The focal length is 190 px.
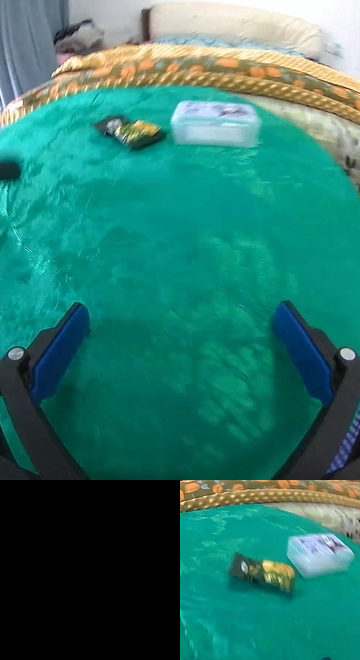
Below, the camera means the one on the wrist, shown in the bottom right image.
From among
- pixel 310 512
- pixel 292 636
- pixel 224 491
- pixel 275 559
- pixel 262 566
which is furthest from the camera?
pixel 310 512

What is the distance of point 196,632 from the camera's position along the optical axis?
16.7cm

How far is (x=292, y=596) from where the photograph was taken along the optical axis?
0.223 metres

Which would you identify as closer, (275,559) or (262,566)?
(262,566)

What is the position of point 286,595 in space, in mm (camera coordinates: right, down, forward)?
(19, 30, 223)

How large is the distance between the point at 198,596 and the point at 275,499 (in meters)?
0.396

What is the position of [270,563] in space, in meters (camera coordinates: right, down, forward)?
(0.001, -0.009, 0.244)

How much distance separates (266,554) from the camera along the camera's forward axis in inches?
11.14

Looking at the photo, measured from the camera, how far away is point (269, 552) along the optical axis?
0.287m

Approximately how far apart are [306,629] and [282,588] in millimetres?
56

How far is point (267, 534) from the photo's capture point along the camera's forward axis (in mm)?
329

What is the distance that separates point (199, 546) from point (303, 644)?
0.208 metres

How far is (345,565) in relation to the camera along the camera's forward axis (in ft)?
0.912

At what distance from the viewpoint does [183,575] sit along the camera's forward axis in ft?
0.742

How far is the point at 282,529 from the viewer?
13.78 inches

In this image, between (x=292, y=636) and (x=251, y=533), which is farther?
(x=251, y=533)

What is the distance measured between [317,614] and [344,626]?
37 mm

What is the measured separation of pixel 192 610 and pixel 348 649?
0.574 ft

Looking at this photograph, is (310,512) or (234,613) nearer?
(234,613)

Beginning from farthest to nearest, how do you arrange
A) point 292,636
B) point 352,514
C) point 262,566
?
point 352,514
point 262,566
point 292,636

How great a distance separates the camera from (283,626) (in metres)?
0.189

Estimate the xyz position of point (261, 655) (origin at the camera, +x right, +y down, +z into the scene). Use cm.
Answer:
(-0.6, 7.8, 15.9)
